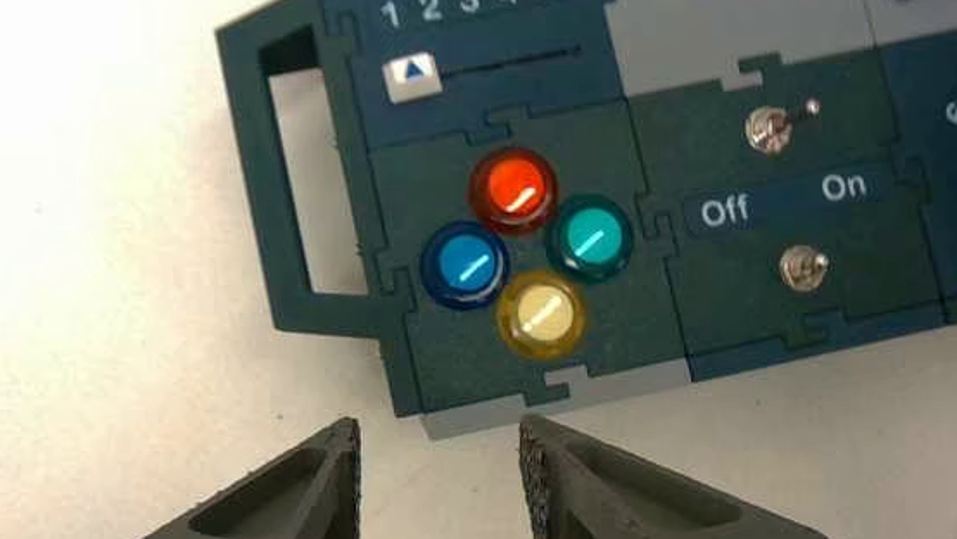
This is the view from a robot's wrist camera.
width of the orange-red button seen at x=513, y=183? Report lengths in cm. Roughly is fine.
3 centimeters
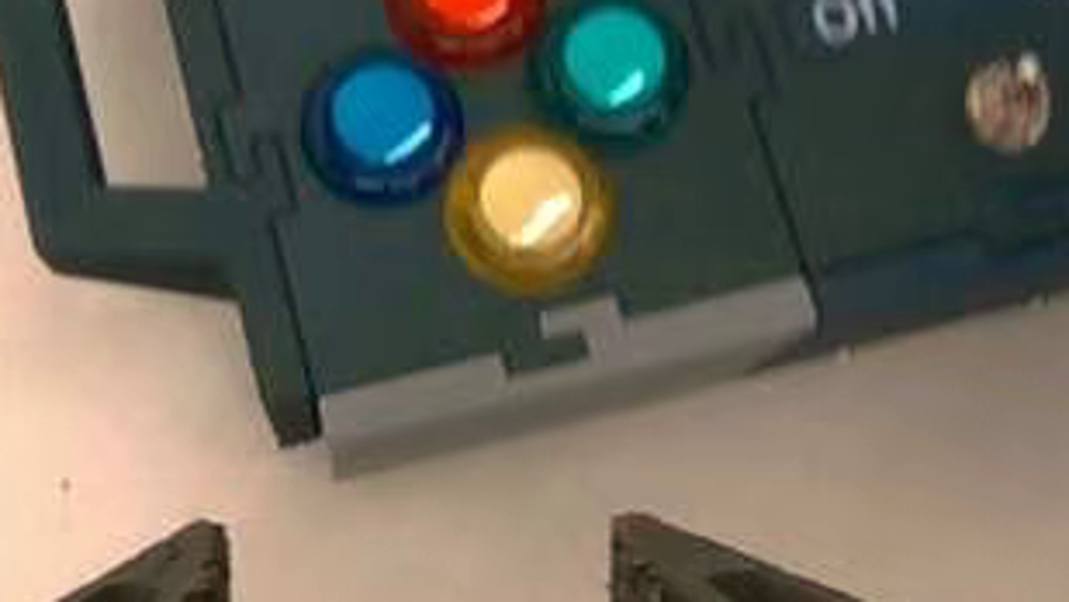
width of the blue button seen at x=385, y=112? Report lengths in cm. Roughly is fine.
3 centimeters
